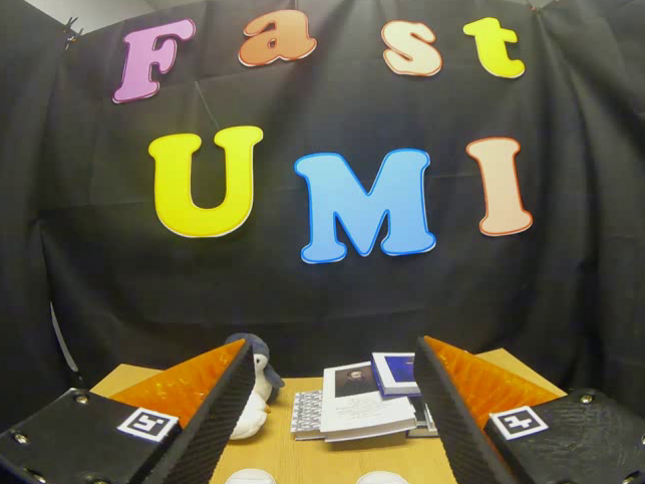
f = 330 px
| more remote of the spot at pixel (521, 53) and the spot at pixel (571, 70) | spot at pixel (521, 53) |
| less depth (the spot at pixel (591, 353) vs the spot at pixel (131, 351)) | spot at pixel (591, 353) |
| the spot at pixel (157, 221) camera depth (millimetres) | 843 |
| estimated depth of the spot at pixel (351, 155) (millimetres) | 805 |
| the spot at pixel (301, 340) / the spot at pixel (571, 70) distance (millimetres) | 1188 |
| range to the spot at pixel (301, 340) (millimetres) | 841 |
